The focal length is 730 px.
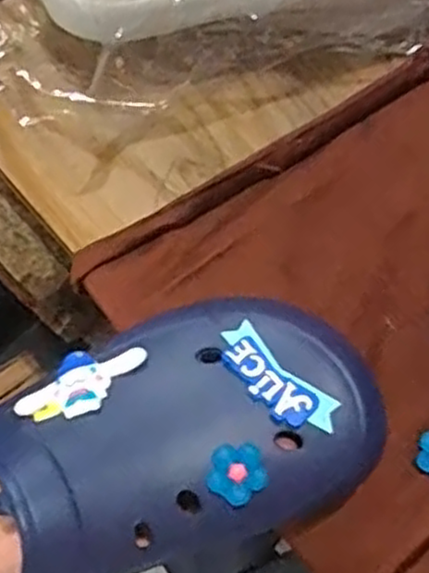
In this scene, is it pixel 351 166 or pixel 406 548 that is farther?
pixel 351 166

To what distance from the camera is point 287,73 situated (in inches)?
16.79

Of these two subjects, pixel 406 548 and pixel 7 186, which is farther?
pixel 7 186

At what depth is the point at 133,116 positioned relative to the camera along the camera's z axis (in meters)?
0.418

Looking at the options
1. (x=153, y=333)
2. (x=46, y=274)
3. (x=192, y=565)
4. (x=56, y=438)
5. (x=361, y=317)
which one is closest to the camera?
(x=56, y=438)

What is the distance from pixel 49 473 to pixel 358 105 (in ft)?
0.865

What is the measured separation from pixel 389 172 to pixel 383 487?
6.91 inches

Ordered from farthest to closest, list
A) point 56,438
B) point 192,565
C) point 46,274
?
1. point 192,565
2. point 46,274
3. point 56,438

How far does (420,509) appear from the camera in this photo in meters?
0.372

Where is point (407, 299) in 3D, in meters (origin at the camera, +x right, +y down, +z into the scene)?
(0.107, 0.007, 0.399)

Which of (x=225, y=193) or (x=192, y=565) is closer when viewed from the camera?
(x=225, y=193)

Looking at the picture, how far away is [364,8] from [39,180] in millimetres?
202

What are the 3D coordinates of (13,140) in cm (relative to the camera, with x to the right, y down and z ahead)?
(-11.1, -8.1, 41.4)

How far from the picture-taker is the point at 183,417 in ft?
1.053

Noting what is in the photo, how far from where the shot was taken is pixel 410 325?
39.5cm

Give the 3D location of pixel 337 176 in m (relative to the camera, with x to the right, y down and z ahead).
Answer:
(0.070, -0.063, 0.415)

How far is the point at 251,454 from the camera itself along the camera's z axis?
304 mm

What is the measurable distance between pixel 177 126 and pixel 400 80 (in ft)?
0.437

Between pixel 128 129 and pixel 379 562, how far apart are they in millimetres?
269

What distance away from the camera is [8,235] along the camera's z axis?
44.1 centimetres

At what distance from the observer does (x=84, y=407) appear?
0.315 meters

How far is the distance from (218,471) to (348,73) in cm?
25.3

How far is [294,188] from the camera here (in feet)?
1.351
